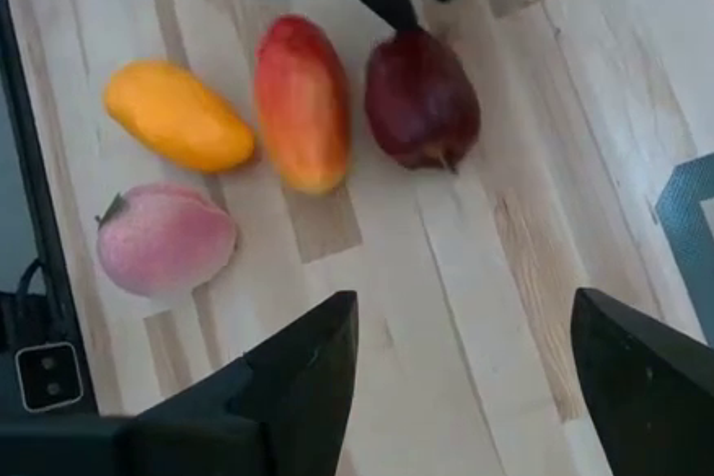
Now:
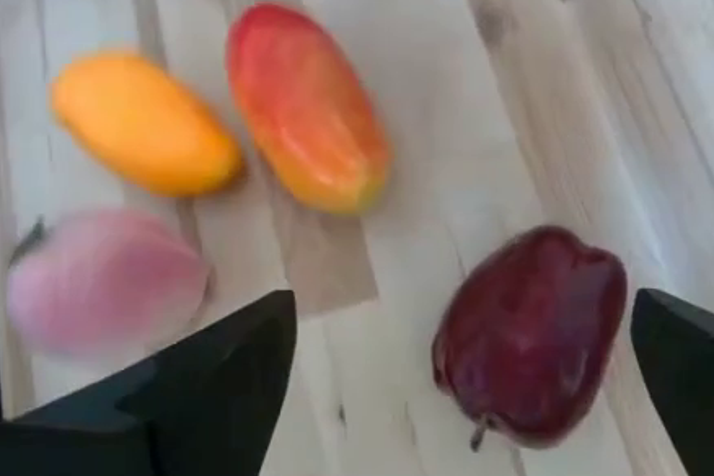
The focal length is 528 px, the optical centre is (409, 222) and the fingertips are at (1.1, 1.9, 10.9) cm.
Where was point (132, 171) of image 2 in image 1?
[172, 155]
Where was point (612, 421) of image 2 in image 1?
[524, 315]
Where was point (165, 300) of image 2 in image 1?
[209, 252]
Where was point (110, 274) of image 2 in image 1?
[172, 235]
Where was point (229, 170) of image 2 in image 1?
[247, 153]
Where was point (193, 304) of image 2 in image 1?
[227, 253]
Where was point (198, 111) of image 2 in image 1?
[222, 108]
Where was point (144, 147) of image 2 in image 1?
[181, 137]
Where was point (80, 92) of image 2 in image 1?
[130, 93]
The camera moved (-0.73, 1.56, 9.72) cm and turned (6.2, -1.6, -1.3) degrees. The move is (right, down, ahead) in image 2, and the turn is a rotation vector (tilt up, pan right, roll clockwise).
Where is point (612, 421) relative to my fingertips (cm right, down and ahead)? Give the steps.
Same point in image 1: (524, 315)
Lens distortion: small
Corrected for the turn = (524, 315) rotated by (-6.2, 1.6, 1.3) degrees = (540, 379)
Parallax in x = 540 − 612 = -72 px
Pixels from centre = 540 − 409 = 131 px
Depth = (focal length × move right − pixels from centre × move ahead) ÷ parallax = (528 × (-0.73) − 131 × 9.72) ÷ (-72) = (-385.44 − 1273.32) ÷ (-72) = -1658.76 ÷ (-72) = 23.0 cm
Right of the camera = (x − centre x) × depth ÷ focal length = (612 − 409) × 23.0 ÷ 528 = 8.8 cm
Down from the camera = (y − centre y) × depth ÷ focal length = (421 − 222) × 23.0 ÷ 528 = 8.7 cm
From the fingertips = (right, down, depth) − fingertips = (8.8, 8.7, 23.0) − (1.1, 1.9, 10.9) = (7.7, 6.8, 12.1) cm
If I closed now, would that point be between the fingertips? no
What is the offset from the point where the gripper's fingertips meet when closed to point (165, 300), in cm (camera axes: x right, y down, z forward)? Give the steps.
Same point in image 1: (209, 252)
Lens distortion: small
Corrected for the turn = (209, 252) rotated by (-6.2, 1.6, 1.3) degrees = (222, 305)
Parallax in x = 222 − 165 = 57 px
Pixels from centre = 222 − 409 = -187 px
Depth = (focal length × move right − pixels from centre × move ahead) ÷ parallax = (528 × (-0.73) − (-187) × 9.72) ÷ 57 = (-385.44 − (-1817.64)) ÷ 57 = 1432.2 ÷ 57 = 25.1 cm
Right of the camera = (x − centre x) × depth ÷ focal length = (165 − 409) × 25.1 ÷ 528 = -11.6 cm
Down from the camera = (y − centre y) × depth ÷ focal length = (300 − 222) × 25.1 ÷ 528 = 3.7 cm
From the fingertips = (right, down, depth) − fingertips = (-11.6, 3.7, 25.1) − (1.1, 1.9, 10.9) = (-12.7, 1.8, 14.2) cm
If I closed now, would that point be between the fingertips? no
